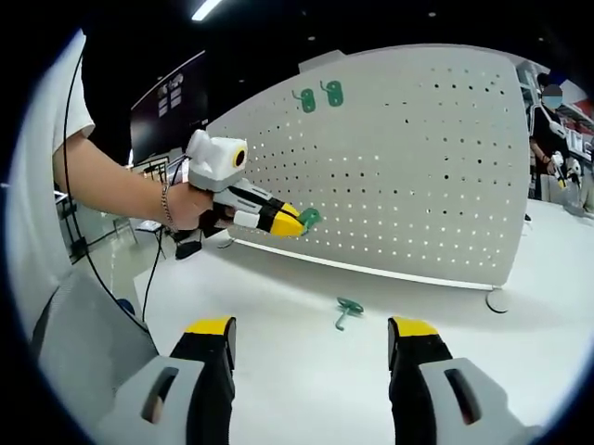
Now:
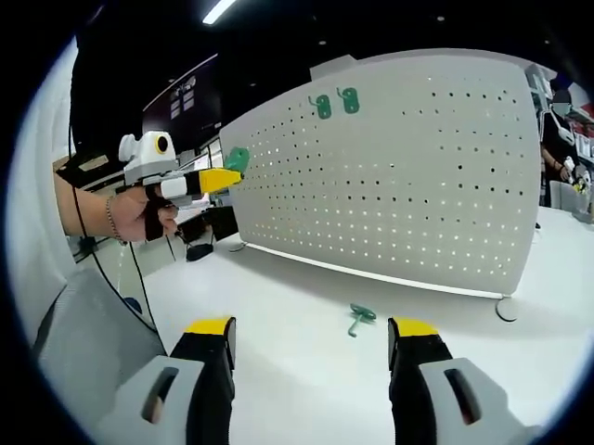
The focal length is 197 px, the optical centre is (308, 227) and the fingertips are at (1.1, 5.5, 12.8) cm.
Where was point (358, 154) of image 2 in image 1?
[343, 146]
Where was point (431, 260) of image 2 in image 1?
[418, 252]
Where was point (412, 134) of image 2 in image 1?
[397, 126]
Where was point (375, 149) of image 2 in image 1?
[360, 141]
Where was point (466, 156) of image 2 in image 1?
[452, 147]
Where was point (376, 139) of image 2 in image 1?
[360, 131]
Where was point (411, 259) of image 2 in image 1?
[398, 251]
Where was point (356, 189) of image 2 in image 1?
[341, 182]
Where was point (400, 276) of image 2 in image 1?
[387, 269]
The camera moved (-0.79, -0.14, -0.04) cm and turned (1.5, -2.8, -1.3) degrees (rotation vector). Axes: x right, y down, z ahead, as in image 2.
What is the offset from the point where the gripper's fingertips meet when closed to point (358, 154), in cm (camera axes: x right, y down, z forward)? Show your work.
Match in image 1: (343, 146)
Lens distortion: small
Without the rotation = (343, 146) rotated by (-1.5, 2.8, 1.3) degrees = (354, 152)
Shift in x = 354 - 358 = -4 px, too small to triangulate
Depth by eye ~ 28.8 cm
Right of the camera ~ 7.9 cm
Down from the camera ~ -11.6 cm
From the fingertips = (right, down, depth) - fingertips = (7.9, -11.6, 28.8) - (1.1, 5.5, 12.8) = (6.8, -17.1, 16.0) cm
Is that point where the fingertips would close? no
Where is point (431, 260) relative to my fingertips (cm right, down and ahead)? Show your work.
Match in image 1: (418, 252)
Lens distortion: too large to triangulate
Depth by eye ~ 26.9 cm
Right of the camera ~ 19.7 cm
Down from the camera ~ 5.4 cm
From the fingertips = (right, down, depth) - fingertips = (19.7, 5.4, 26.9) - (1.1, 5.5, 12.8) = (18.6, -0.1, 14.1) cm
Is that point where the fingertips would close? no
